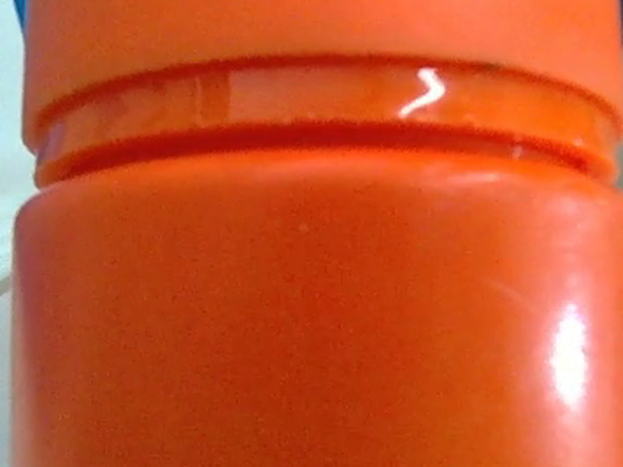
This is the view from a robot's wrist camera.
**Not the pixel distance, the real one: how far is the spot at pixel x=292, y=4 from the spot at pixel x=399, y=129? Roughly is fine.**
about 12 millimeters

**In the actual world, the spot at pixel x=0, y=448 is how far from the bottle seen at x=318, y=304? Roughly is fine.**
about 427 millimeters

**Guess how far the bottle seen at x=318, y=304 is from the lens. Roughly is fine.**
about 47 millimeters

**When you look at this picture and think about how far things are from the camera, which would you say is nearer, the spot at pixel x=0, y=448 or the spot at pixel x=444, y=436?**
the spot at pixel x=444, y=436

